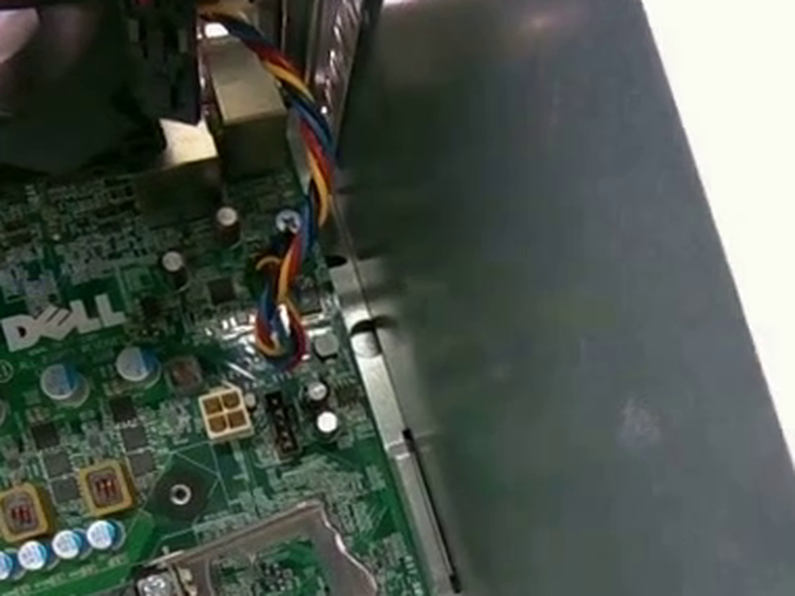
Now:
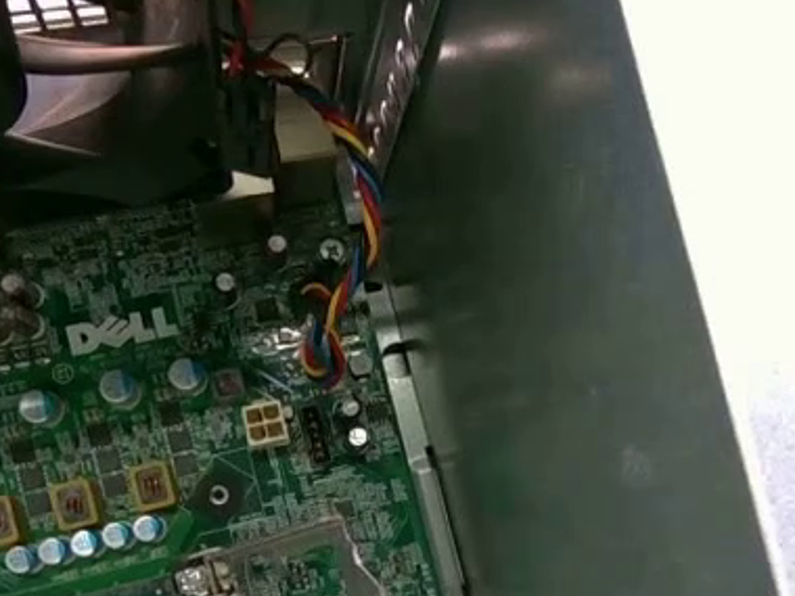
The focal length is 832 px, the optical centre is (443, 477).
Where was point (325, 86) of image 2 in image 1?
[267, 36]
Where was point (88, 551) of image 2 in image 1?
[39, 563]
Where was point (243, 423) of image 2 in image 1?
[202, 414]
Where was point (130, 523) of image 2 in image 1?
[84, 530]
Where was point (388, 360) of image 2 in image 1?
[357, 340]
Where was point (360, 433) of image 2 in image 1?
[330, 419]
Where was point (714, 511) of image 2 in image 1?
[738, 470]
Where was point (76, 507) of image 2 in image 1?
[23, 516]
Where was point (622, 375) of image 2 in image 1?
[616, 319]
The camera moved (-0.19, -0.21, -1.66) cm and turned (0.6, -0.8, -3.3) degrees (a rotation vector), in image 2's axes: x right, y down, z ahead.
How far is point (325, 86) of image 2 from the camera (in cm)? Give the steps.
In image 1: (267, 36)
Lens distortion: small
With the camera's turn undone = (267, 36) rotated by (-0.6, 0.8, 3.3) degrees = (305, 39)
Parallax in y = 39 − 86 = -47 px
Pixels from centre = 39 − 477 = -438 px
Depth = (focal length × move down − pixels from centre × move ahead) / parallax = (832 × (-0.21) − (-438) × (-1.66)) / (-47) = (-174.72 − 727.08) / (-47) = -901.8 / (-47) = 19.2 cm
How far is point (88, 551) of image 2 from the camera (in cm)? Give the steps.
In image 1: (39, 563)
Lens distortion: small
With the camera's turn undone = (39, 563) rotated by (-0.6, 0.8, 3.3) degrees = (48, 548)
Parallax in x = 48 − 88 = -40 px
Pixels from centre = 48 − 443 = -395 px
Depth = (focal length × move right − pixels from centre × move ahead) / parallax = (832 × (-0.19) − (-395) × (-1.66)) / (-40) = (-158.08 − 655.7) / (-40) = -813.78 / (-40) = 20.3 cm
